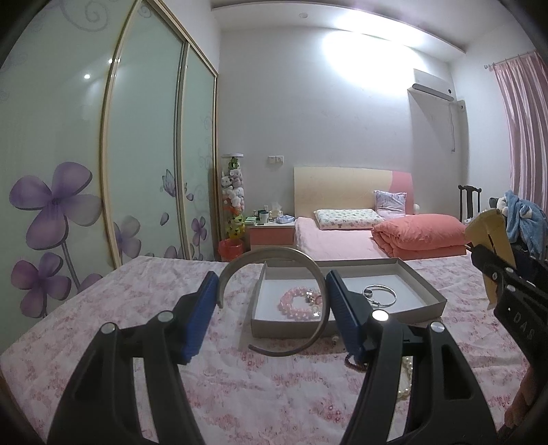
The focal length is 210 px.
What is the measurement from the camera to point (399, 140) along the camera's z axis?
6.885 feet

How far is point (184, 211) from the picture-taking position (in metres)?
1.55

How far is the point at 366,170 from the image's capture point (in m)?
2.15

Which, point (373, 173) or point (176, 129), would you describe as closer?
point (176, 129)

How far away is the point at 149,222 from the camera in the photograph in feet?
3.75

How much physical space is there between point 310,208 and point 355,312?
2.22 m

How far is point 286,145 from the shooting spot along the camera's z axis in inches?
87.11

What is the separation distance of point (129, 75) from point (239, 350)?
4.324 feet

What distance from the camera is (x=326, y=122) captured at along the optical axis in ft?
6.98

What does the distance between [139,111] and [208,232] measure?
1422mm

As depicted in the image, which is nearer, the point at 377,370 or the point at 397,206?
the point at 377,370

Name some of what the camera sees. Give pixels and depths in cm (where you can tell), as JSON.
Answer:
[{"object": "grey tray", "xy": [424, 291], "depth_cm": 31.6}, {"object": "pink bead bracelet", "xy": [297, 303]}, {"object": "thin silver bracelet", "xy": [378, 295]}, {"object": "silver open bangle", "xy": [318, 274]}]

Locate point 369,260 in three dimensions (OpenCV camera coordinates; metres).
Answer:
(0.222, 0.085, 0.446)

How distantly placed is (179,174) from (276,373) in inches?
61.03

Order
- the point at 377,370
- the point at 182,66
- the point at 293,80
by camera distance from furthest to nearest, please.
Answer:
the point at 293,80 → the point at 182,66 → the point at 377,370

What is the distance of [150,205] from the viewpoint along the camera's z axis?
115.9 centimetres

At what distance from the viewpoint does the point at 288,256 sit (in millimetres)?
128

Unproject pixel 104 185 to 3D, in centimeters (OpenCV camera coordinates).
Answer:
(-73.5, -16.8, 68.9)
